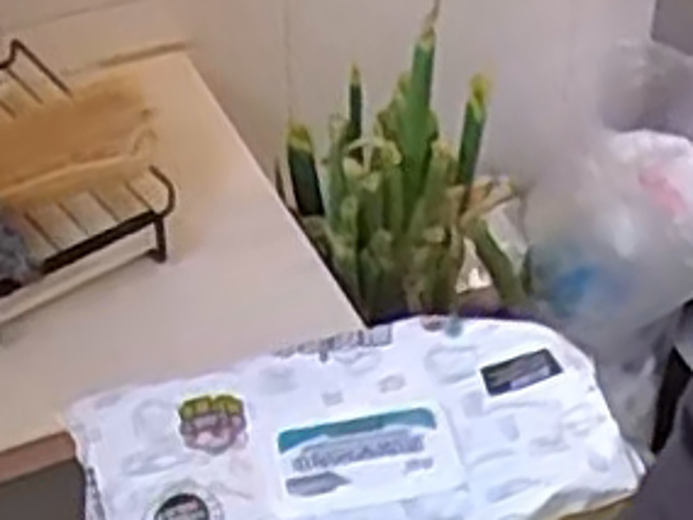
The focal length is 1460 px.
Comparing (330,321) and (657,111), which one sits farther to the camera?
(657,111)

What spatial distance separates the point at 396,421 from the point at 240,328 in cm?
17.6

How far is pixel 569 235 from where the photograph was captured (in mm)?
1138

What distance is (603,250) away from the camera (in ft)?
3.704

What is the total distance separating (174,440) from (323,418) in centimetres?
7.5

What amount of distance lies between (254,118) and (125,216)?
294 millimetres

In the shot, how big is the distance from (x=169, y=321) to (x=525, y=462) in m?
0.256

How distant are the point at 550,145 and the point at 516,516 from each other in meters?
0.551

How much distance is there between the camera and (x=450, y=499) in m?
0.697

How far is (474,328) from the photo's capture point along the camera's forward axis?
76.7cm

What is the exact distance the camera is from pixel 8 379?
0.804 metres

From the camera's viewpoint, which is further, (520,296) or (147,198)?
(520,296)

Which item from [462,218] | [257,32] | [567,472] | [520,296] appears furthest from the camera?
[520,296]

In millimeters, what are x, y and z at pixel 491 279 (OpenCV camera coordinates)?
(115, 15, 1155)

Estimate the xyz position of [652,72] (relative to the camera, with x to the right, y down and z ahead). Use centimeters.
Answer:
(24.5, -15.1, 116.9)

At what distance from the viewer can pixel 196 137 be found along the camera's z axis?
96.3cm

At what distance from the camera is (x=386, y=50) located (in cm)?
111.4

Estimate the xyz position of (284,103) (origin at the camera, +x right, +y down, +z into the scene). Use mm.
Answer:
(-47, -119, 1112)

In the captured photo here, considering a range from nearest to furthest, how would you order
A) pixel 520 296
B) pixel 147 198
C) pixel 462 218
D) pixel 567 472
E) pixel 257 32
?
pixel 567 472 → pixel 147 198 → pixel 462 218 → pixel 257 32 → pixel 520 296

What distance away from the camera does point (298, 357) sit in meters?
0.753

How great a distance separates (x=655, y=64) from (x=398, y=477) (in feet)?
1.890

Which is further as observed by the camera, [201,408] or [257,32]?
[257,32]

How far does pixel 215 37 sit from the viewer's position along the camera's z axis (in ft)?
3.395
